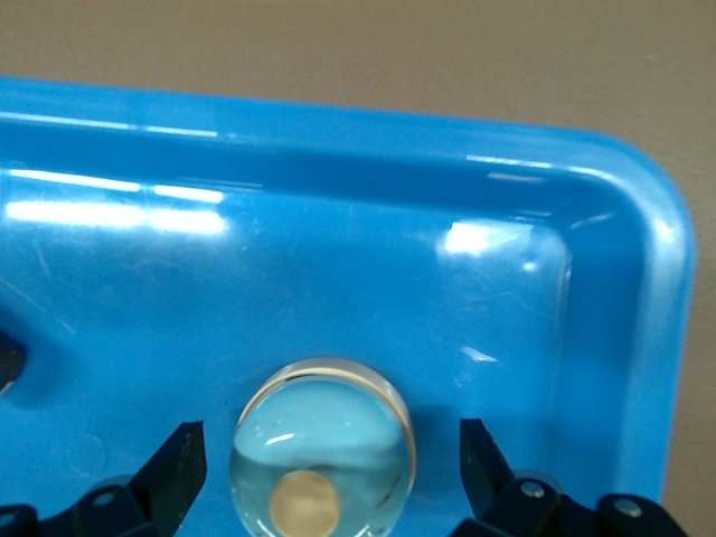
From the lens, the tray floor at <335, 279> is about 15.8cm away.
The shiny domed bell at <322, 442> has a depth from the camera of 12.7cm.
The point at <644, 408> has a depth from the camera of 12.6cm.
